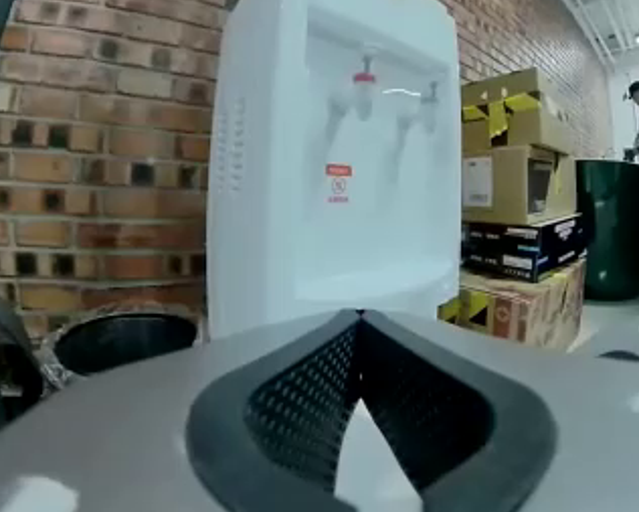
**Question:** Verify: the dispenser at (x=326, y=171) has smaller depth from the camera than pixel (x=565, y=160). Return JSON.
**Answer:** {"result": true}

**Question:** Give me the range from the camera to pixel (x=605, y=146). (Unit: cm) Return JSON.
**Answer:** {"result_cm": 281.9}

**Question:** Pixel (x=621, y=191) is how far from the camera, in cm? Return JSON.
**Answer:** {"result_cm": 97.1}

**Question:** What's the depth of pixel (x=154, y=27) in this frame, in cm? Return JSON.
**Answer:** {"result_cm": 47.2}

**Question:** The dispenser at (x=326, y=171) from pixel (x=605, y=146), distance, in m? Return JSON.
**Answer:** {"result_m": 4.641}

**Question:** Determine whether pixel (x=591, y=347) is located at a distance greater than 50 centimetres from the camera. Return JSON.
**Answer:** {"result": true}

